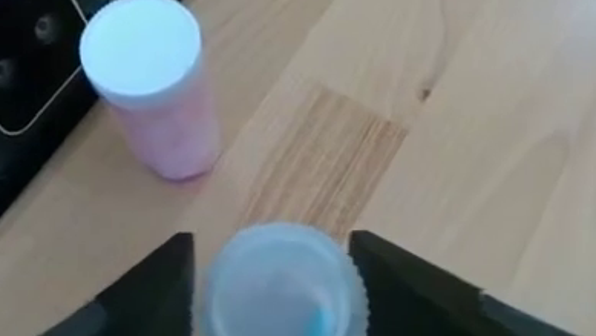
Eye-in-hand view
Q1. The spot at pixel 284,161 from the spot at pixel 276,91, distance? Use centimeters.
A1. 2.6 cm.

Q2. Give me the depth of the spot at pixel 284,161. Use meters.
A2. 0.164 m.

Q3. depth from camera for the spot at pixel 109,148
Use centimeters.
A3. 16.3 cm.

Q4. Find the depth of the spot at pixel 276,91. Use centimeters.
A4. 17.3 cm.

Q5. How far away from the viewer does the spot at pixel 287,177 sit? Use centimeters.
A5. 16.2 cm.

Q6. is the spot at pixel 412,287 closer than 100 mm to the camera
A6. Yes.

